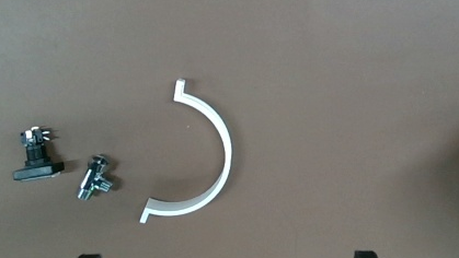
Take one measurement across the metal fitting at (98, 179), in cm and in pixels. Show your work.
Real size ≈ 5.0 cm
Edge pixels: (93, 194), (106, 158)
Size in the image = √((106 - 93)² + (194 - 158)²) = 38 px
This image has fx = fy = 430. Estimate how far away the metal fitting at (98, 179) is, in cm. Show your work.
Depth = focal length · real size / size in the image = 430 · 5.0 / 38 = 56.6 cm
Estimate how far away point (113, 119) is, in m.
0.545
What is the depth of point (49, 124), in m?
0.544
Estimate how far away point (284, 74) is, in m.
0.542
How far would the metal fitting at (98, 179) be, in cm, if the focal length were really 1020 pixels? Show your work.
Depth = focal length · real size / size in the image = 1020 · 5.0 / 38 = 134.2 cm
